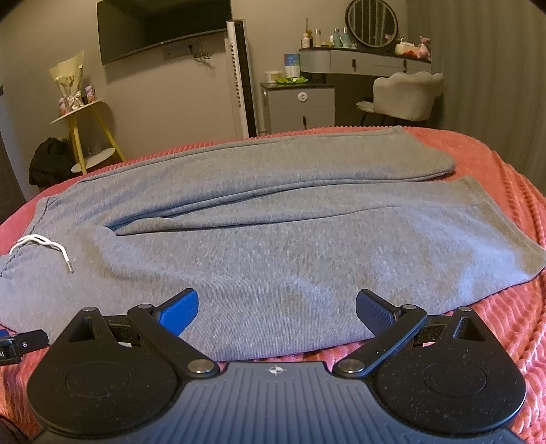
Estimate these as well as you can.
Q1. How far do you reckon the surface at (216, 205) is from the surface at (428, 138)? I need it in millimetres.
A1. 611 millimetres

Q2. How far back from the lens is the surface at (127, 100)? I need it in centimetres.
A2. 150.5 centimetres

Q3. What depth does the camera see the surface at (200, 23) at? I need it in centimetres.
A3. 123.0 centimetres

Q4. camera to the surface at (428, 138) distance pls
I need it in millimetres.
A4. 610 millimetres

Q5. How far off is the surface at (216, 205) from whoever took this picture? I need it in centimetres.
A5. 40.1 centimetres

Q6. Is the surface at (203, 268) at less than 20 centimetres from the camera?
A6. No

